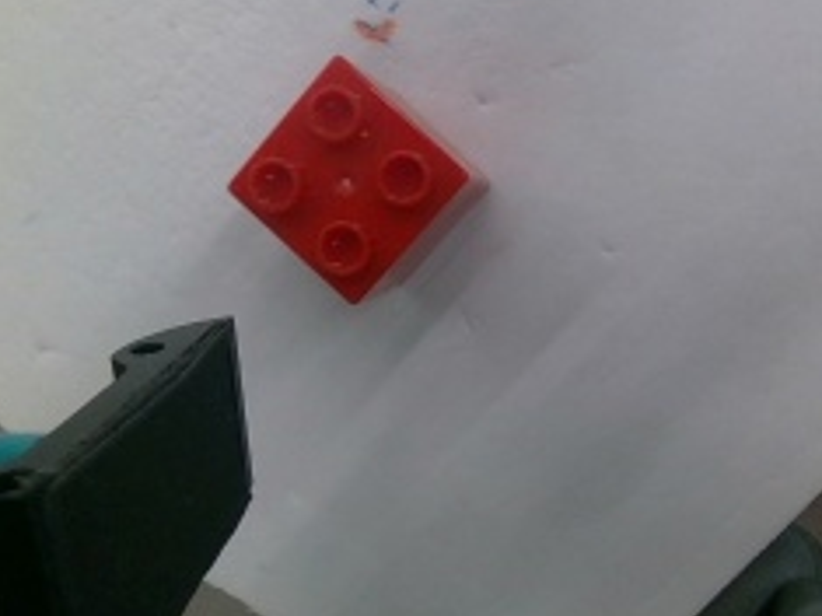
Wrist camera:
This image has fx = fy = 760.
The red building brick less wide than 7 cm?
Yes
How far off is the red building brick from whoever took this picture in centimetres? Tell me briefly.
The depth of the red building brick is 12.8 cm.
